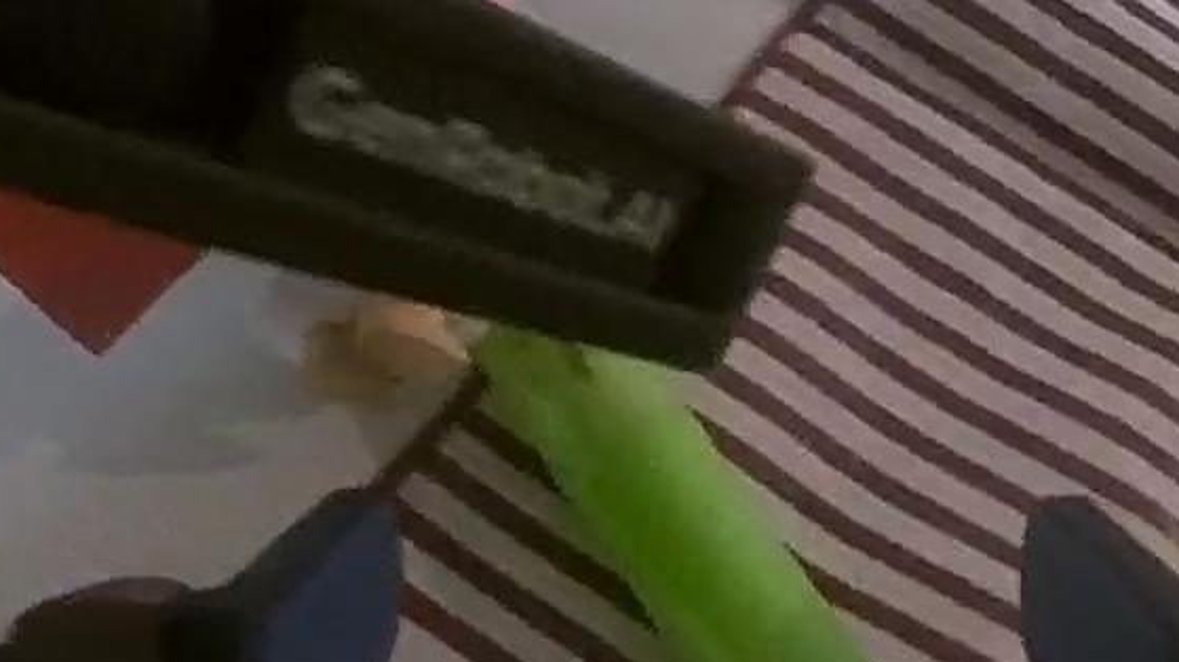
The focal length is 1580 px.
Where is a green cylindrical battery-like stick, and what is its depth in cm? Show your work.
Position in the image: (673, 521)
Opposite edges: (614, 570), (741, 479)
Apparent span = sqrt((741 - 614)**2 + (570 - 479)**2) = 156 px
True span ~ 1.8 cm
Distance = focal length * true span / apparent span = 1580 * 1.8 / 156 = 18.2 cm
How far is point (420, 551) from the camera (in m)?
0.18
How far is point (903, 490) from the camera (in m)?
0.19
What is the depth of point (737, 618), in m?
0.17
